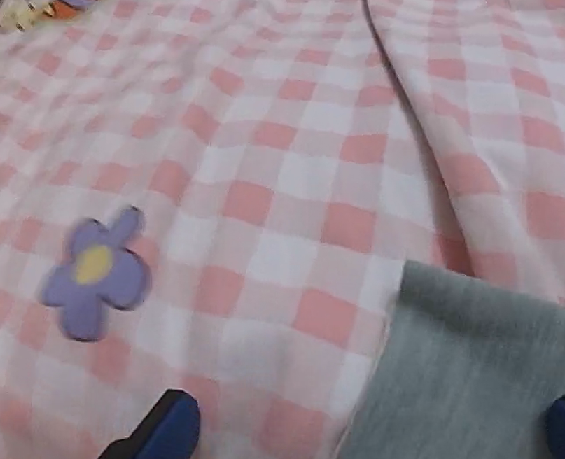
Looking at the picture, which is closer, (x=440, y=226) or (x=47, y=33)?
(x=440, y=226)

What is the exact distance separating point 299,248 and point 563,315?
0.084 m

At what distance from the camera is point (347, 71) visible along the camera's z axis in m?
0.190

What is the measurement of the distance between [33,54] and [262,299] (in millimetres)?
287

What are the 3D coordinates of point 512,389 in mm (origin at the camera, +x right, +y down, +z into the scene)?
(58, 41, 92)

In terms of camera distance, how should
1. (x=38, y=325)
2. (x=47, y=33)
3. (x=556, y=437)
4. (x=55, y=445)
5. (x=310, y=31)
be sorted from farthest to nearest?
(x=47, y=33) → (x=310, y=31) → (x=38, y=325) → (x=55, y=445) → (x=556, y=437)

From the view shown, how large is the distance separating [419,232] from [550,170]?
54 millimetres

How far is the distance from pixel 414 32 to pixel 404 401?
0.587 ft

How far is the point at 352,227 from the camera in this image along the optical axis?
0.458 feet

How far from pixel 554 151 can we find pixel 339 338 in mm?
103

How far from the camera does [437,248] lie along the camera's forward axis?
0.128m

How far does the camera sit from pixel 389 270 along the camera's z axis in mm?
129

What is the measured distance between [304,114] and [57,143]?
0.442 feet

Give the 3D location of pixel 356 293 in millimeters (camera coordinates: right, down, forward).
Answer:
(22, 20, 128)

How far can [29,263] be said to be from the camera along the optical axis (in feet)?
0.519

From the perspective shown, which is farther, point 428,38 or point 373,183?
point 428,38

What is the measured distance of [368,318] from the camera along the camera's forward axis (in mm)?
124

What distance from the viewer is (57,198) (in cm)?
17.7

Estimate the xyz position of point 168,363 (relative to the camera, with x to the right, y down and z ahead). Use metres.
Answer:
(-0.037, 0.040, 0.126)

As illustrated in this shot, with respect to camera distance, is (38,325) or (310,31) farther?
(310,31)

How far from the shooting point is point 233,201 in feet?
0.508

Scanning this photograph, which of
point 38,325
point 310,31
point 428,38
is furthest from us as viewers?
point 310,31

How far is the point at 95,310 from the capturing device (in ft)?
0.451
